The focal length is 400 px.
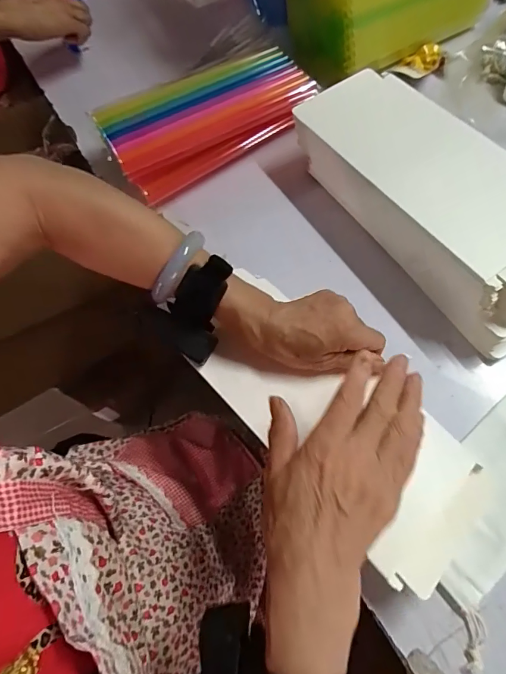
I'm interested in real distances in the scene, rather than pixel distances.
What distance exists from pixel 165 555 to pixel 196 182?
42.3 cm

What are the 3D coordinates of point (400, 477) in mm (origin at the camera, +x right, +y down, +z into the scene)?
(100, 91, 254)

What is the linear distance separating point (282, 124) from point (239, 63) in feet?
0.308

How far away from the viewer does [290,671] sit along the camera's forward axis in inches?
8.76

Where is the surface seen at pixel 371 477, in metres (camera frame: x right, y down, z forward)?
(0.078, 0.088, 0.248)

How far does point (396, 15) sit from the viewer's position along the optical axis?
1.722ft

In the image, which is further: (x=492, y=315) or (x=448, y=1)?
(x=448, y=1)

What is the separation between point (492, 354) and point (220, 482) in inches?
12.94

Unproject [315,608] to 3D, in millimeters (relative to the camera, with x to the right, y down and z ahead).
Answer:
(39, 150, 227)

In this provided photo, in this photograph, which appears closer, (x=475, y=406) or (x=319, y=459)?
(x=319, y=459)

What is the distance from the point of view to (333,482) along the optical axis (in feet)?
0.802

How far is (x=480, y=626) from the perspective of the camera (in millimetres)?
296

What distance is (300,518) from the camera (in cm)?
24.2

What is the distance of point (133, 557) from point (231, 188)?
419 mm

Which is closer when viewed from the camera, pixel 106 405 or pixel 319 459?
pixel 319 459

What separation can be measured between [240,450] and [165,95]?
0.456 m

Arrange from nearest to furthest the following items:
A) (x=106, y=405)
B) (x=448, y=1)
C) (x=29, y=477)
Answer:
(x=29, y=477), (x=448, y=1), (x=106, y=405)

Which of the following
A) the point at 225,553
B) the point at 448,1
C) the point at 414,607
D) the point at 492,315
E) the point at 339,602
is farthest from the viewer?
the point at 448,1

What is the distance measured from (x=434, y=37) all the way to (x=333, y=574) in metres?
0.739

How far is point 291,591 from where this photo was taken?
234mm

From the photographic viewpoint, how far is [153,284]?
1.131ft

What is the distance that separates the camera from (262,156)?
54.7 cm

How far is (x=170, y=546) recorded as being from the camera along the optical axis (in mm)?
384
